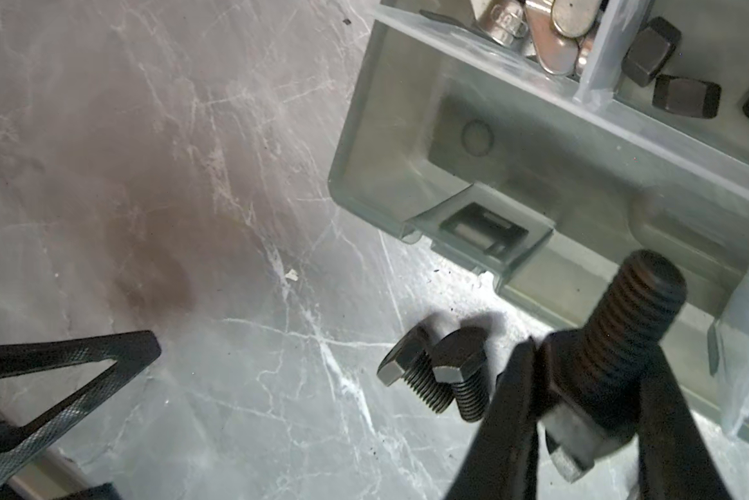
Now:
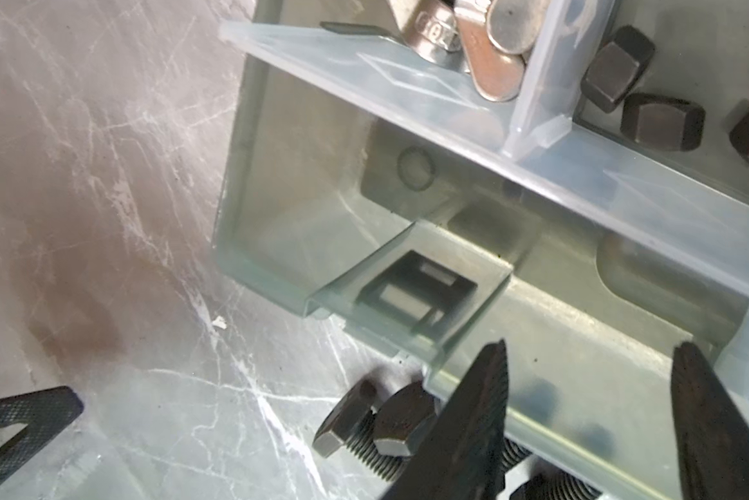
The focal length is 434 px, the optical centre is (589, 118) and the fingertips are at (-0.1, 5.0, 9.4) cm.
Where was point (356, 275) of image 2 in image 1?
[437, 211]
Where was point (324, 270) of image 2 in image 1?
[406, 211]
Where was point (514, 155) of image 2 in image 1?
[583, 103]
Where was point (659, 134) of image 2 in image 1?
[685, 103]
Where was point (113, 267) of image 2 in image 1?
[200, 226]
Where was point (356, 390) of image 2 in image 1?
[414, 332]
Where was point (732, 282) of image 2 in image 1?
out of view
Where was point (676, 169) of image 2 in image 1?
[696, 138]
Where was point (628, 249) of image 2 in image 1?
[655, 209]
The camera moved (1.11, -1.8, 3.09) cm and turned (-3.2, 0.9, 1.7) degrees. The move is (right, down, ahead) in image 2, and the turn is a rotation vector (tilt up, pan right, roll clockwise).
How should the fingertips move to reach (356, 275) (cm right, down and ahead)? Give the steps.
Same point in image 1: (437, 211)
Lens distortion: small
Without the rotation = (437, 211) rotated by (3.2, -0.9, -1.7) degrees = (433, 191)
Shift in y = 191 - 275 = -84 px
Pixels from centre = 191 - 118 = 73 px
Depth = (focal length × move down - pixels from centre × move ahead) / shift = (434 × (-1.8) - 73 × 3.09) / (-84) = (-781.2 - 225.57) / (-84) = -1006.77 / (-84) = 12.0 cm
Right of the camera ≈ -6.4 cm
Down from the camera ≈ 4.1 cm
From the fingertips = (right, down, depth) - fingertips = (-6.4, 4.1, 12.0) - (-0.1, 5.0, 9.4) = (-6.3, -0.9, 2.6) cm
If I closed now, would that point be between the fingertips? no
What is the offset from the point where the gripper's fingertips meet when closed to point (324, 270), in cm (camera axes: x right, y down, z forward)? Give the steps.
Same point in image 1: (406, 211)
Lens distortion: small
Without the rotation = (406, 211) rotated by (3.2, -0.9, -1.7) degrees = (402, 192)
Shift in x = 402 - 324 = 78 px
Pixels from centre = 402 - 589 = -187 px
Depth = (focal length × move right - pixels from centre × move ahead) / shift = (434 × 1.11 - (-187) × 3.09) / 78 = (481.74 - (-577.83)) / 78 = 1059.57 / 78 = 13.6 cm
Right of the camera ≈ -8.3 cm
Down from the camera ≈ 4.5 cm
From the fingertips = (right, down, depth) - fingertips = (-8.3, 4.5, 13.6) - (-0.1, 5.0, 9.4) = (-8.2, -0.5, 4.2) cm
If I closed now, would that point be between the fingertips? no
